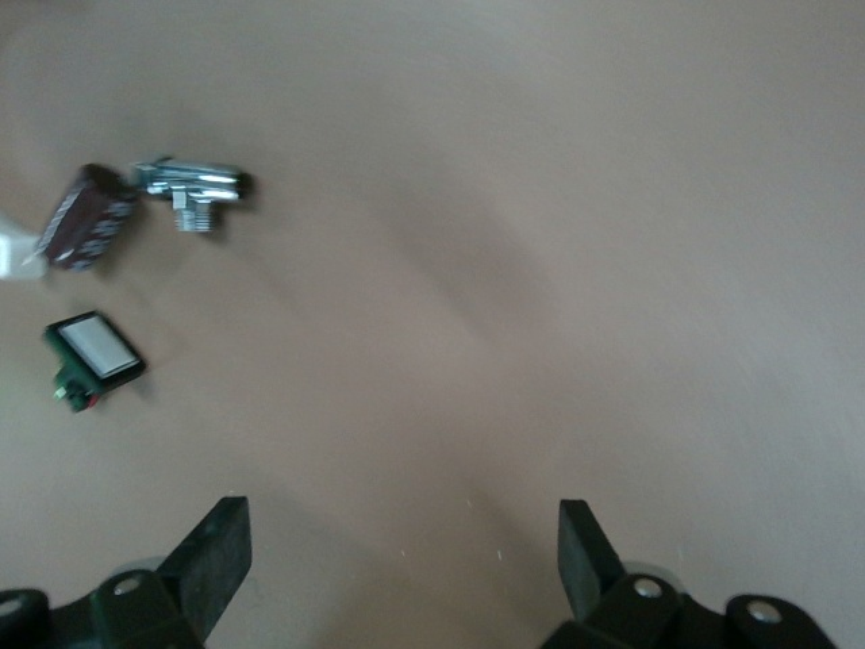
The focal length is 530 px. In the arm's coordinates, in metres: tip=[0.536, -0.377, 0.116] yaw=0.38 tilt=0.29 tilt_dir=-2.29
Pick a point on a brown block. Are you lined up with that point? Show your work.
Brown block: pixel (83, 231)
Spot straight below the gripper: (476, 397)
Offset right in the picture ≈ -0.219 m
Offset up in the picture ≈ 0.091 m
Picture right, in the arm's axes = (cos(yaw), sin(yaw)) = (cos(0.38), sin(0.38)) = (0.929, 0.371)
Picture up, in the arm's axes = (-sin(yaw), cos(yaw)) = (-0.371, 0.929)
Move = offset right × picture right + offset up × picture up = -0.219 × (0.929, 0.371) + 0.091 × (-0.371, 0.929) = (-0.237, 0.003) m
Goal = tip + move = (0.536, -0.377) + (-0.237, 0.003) = (0.299, -0.374) m
Length of the move = √((-0.237)² + 0.003²) = 0.237 m
Lined up (within 0.02 m)? 0.237 ≥ 0.02, so no
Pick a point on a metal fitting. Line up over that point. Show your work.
Metal fitting: pixel (193, 188)
Spot straight below the gripper: (476, 397)
Offset right in the picture ≈ -0.147 m
Offset up in the picture ≈ 0.112 m
Picture right, in the arm's axes = (cos(yaw), sin(yaw)) = (cos(0.38), sin(0.38)) = (0.929, 0.371)
Picture up, in the arm's axes = (-sin(yaw), cos(yaw)) = (-0.371, 0.929)
Move = offset right × picture right + offset up × picture up = -0.147 × (0.929, 0.371) + 0.112 × (-0.371, 0.929) = (-0.178, 0.050) m
Goal = tip + move = (0.536, -0.377) + (-0.178, 0.050) = (0.358, -0.327) m
Length of the move = √((-0.178)² + 0.050²) = 0.185 m
Already lined up (within 0.02 m)? 0.185 ≥ 0.02, so no
